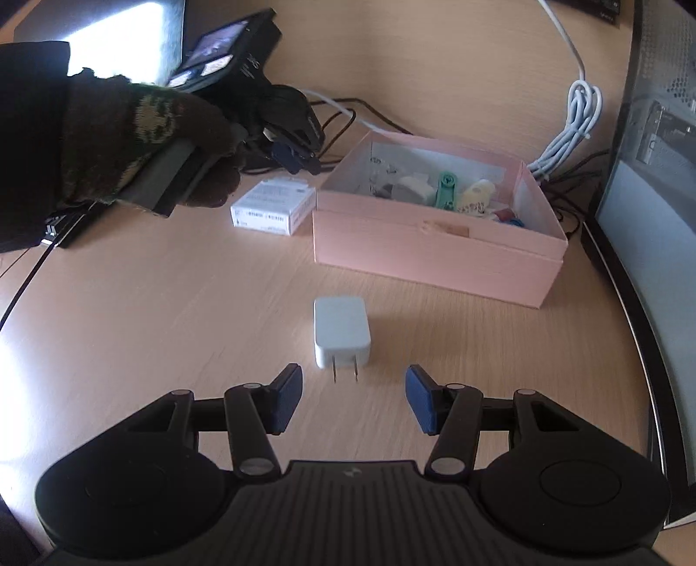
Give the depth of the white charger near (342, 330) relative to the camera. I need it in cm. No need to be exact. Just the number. 20
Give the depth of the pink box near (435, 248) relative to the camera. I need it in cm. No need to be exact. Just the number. 24
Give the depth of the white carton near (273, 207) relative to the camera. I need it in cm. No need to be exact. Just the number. 31
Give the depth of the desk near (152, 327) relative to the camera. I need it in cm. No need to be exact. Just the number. 23
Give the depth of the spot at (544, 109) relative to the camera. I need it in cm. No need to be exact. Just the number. 32
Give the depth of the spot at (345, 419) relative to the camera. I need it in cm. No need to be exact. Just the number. 18
